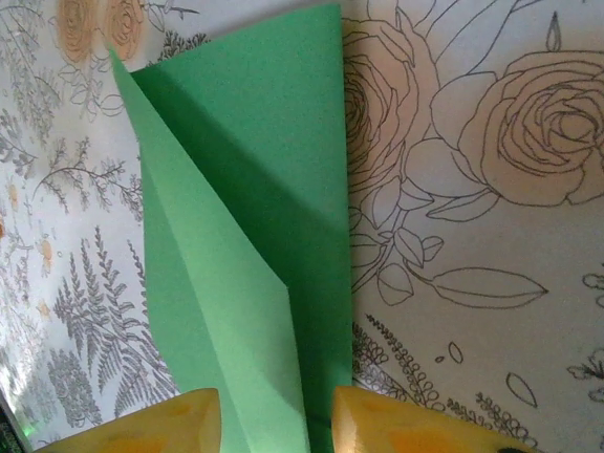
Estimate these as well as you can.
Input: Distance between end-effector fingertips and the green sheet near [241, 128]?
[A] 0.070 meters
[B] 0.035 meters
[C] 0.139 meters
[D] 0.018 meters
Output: A
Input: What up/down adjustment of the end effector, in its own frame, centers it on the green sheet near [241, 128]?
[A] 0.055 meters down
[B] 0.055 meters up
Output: B
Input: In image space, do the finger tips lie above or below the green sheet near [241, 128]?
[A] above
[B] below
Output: B
